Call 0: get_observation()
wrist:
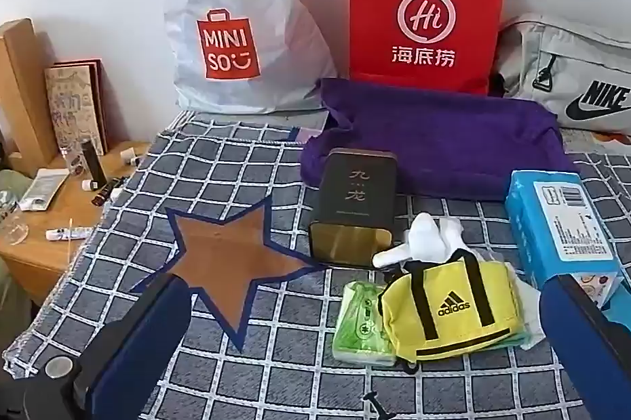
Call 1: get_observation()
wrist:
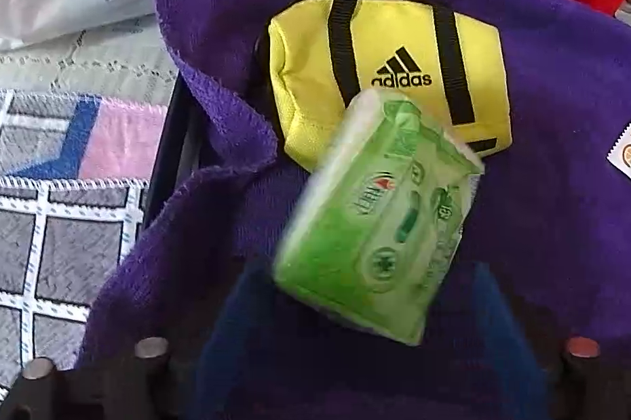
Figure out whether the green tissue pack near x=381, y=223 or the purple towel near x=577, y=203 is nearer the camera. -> The green tissue pack
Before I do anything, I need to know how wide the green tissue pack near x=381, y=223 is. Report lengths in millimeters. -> 53 millimeters
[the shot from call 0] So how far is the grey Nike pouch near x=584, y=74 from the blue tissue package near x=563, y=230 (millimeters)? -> 339 millimeters
